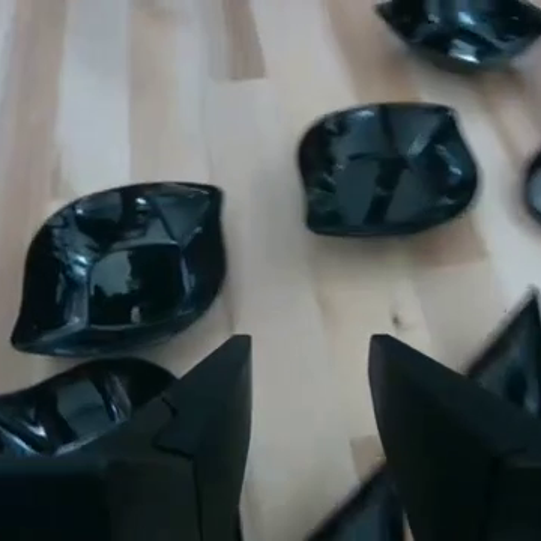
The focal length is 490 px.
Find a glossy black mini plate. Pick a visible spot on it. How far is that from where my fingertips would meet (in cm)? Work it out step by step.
Where the fingertips would meet: pixel (314, 360), depth: about 11.0 cm
Glossy black mini plate: pixel (388, 166), depth: about 24.7 cm
Ahead = object depth - fingertip depth = 24.7 - 11.0 = 13.7 cm
Right of the fingertips: about 5.1 cm
Down from the fingertips: about -7.5 cm
Distance = sqrt(ahead^2 + right^2 + down^2) = sqrt(13.7^2 + 5.1^2 + (-7.5)^2) = 16.4 cm
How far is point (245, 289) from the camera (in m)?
0.236
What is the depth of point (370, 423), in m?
0.204
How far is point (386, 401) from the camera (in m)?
0.094
